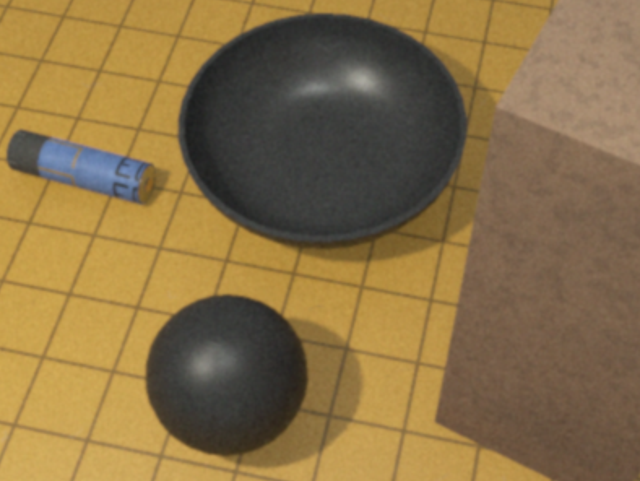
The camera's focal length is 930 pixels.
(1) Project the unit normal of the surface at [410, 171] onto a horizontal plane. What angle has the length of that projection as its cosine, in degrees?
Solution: 60 deg.
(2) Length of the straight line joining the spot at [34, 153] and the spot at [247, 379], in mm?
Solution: 185 mm.
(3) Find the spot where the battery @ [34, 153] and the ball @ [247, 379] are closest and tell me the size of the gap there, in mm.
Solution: 84 mm.
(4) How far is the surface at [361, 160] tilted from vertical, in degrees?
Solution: 90 deg.
